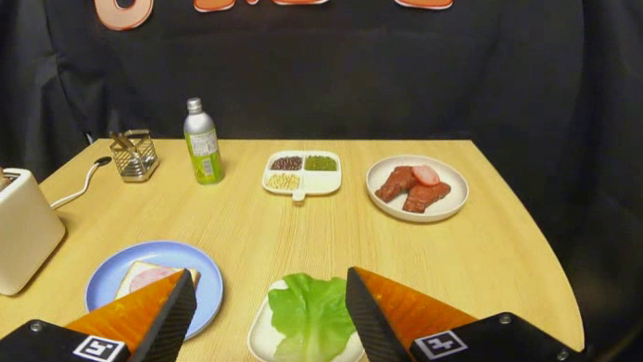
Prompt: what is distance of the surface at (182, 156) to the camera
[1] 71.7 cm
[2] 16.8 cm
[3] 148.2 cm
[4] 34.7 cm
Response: 1

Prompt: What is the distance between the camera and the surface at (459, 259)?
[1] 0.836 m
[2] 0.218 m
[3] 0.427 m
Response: 3

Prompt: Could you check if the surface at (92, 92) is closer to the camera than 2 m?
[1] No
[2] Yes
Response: 2

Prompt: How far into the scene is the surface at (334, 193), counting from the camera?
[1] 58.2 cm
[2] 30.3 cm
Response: 1

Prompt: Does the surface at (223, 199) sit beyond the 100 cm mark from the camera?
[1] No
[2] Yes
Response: 1

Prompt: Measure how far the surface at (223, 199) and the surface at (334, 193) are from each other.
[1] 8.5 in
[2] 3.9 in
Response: 1

